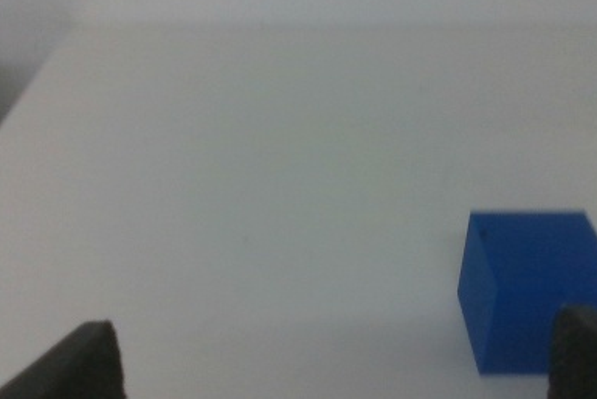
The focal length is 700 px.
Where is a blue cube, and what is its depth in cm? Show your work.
Position in the image: (538, 267)
Endpoints: (540, 213), (543, 371)
Size in the image = √((543 - 540)² + (371 - 213)²) = 158 px
Real size ≈ 6.6 cm
Distance from the camera = focal length · real size / size in the image = 700 · 6.6 / 158 = 29.2 cm
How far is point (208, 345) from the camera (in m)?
0.311
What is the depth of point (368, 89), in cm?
51.9
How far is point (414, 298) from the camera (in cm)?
33.4
